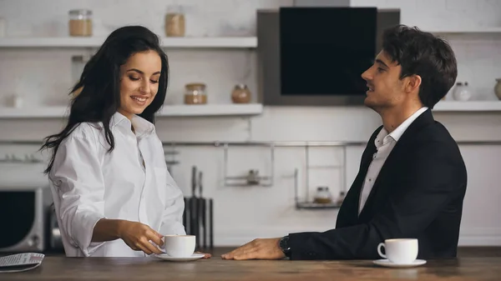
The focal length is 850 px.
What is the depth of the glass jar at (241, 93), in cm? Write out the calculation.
Edge pixels: (231, 93), (251, 93)
Real span ≈ 10.2 cm
Span in pixels = 251 − 231 = 20 px
Distance = focal length × real span / span in pixels = 850 × 10.2 / 20 = 433.5 cm
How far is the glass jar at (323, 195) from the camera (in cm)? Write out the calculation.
Edge pixels: (313, 198), (332, 198)
Real span ≈ 9.5 cm
Span in pixels = 332 − 313 = 19 px
Distance = focal length × real span / span in pixels = 850 × 9.5 / 19 = 425.0 cm
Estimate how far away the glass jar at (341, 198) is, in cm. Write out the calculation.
Edge pixels: (343, 190), (338, 205)
Real span ≈ 8.2 cm
Span in pixels = √((343 − 338)² + (205 − 190)²) = 16 px
Distance = focal length × real span / span in pixels = 850 × 8.2 / 16 = 435.6 cm
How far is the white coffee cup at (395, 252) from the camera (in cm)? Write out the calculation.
Edge pixels: (377, 251), (418, 251)
Real span ≈ 9.1 cm
Span in pixels = 418 − 377 = 41 px
Distance = focal length × real span / span in pixels = 850 × 9.1 / 41 = 188.7 cm
